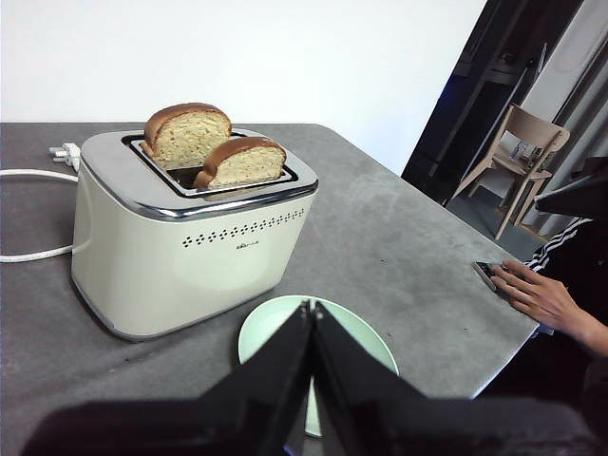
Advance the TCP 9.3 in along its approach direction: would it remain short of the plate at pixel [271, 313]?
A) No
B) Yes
B) Yes
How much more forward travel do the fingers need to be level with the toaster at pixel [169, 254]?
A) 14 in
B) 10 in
B) 10 in
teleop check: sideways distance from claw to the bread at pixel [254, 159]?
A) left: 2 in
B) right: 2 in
A) left: 2 in
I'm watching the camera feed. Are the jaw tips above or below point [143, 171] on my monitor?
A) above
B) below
B) below
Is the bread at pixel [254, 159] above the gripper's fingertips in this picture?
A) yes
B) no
A) yes
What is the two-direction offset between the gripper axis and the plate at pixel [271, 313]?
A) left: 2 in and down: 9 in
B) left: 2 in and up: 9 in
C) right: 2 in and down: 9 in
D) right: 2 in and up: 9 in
A) left: 2 in and down: 9 in
